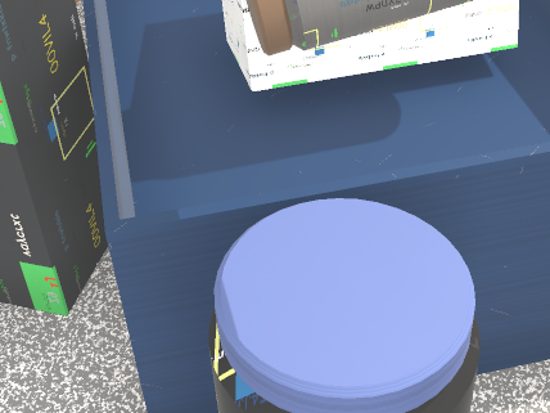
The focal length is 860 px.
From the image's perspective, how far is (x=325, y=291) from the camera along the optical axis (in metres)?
0.242

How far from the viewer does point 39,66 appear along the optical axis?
340mm

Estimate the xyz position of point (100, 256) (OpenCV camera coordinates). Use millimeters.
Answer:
(-87, 25, 429)

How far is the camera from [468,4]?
0.489 metres

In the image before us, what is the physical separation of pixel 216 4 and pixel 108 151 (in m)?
0.326

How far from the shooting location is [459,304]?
0.777ft

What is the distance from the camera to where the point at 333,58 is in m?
0.488

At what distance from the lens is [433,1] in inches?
16.52

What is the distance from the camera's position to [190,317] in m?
0.308

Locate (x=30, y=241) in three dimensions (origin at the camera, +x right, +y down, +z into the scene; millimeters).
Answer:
(-106, 15, 372)

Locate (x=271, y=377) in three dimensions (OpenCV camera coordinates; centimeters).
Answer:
(-0.1, 4.4, 22.4)

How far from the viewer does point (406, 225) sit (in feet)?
0.850

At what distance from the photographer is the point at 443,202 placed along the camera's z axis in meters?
0.298
